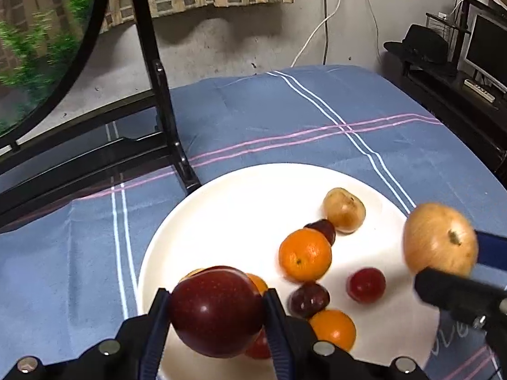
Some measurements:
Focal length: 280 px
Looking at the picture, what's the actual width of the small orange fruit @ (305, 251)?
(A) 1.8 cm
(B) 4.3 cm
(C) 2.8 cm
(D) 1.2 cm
B
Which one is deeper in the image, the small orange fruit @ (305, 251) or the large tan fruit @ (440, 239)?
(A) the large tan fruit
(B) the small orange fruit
B
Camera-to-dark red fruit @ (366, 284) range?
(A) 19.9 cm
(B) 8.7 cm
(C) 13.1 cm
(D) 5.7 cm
A
